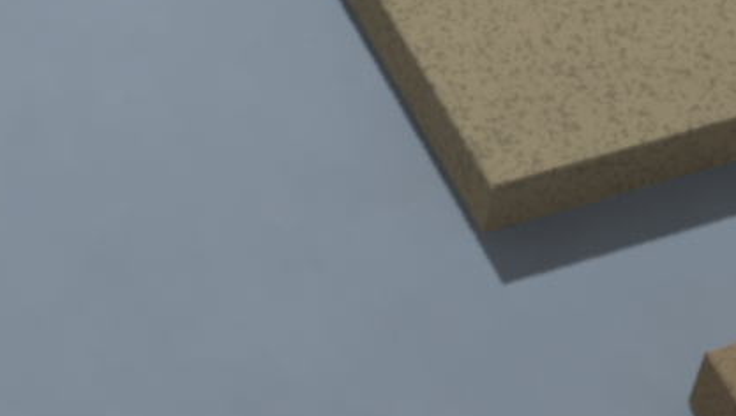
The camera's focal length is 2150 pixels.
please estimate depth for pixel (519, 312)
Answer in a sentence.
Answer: It's about 60.9 cm away.
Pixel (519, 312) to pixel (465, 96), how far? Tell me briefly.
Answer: Approximately 6.8 cm.
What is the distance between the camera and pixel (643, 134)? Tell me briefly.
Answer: 62.8 cm.
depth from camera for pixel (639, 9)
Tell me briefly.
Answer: 66.1 cm.
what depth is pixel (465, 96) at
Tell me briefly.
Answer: Estimated at 63.2 cm.
